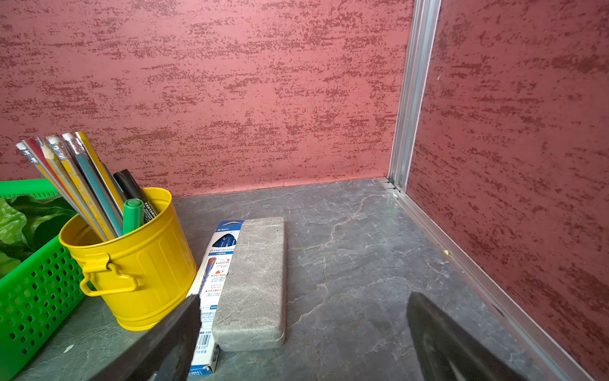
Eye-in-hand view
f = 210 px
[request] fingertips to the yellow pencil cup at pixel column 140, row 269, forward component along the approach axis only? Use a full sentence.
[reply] In the gripper's forward direction, the gap from the tips to the yellow pencil cup at pixel column 140, row 269 measures 83 mm.
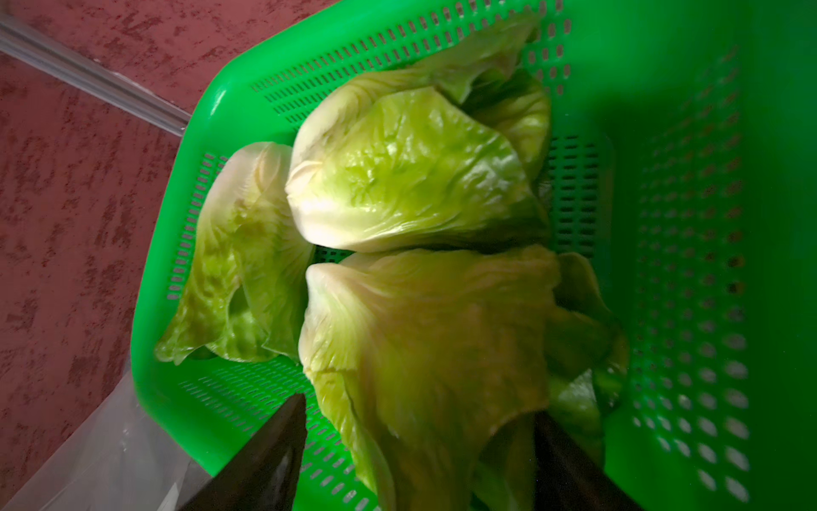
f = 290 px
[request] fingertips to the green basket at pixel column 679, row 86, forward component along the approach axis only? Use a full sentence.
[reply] In the gripper's forward direction, the gap from the tips to the green basket at pixel column 679, row 86 measures 75 mm.
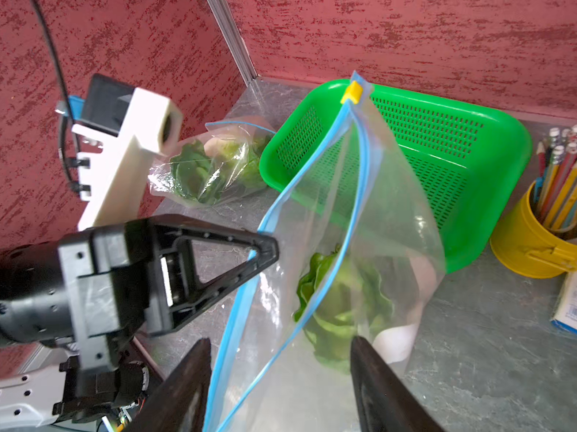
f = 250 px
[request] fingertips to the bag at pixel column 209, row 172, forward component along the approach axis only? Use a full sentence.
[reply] In the gripper's forward direction, the gap from the tips to the bag at pixel column 209, row 172 measures 389 mm.
